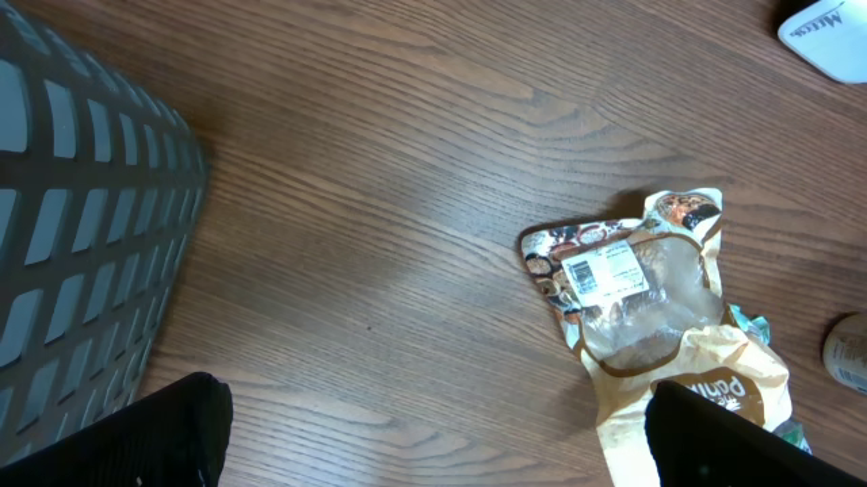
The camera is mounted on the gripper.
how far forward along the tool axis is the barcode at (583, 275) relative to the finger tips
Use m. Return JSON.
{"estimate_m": 0.208}
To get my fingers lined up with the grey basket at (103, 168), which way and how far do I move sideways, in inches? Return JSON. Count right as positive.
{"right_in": -5.1}
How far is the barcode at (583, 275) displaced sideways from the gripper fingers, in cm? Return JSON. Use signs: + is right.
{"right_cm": 10.8}
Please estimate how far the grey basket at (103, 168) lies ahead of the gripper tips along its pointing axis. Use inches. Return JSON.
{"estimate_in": 3.8}
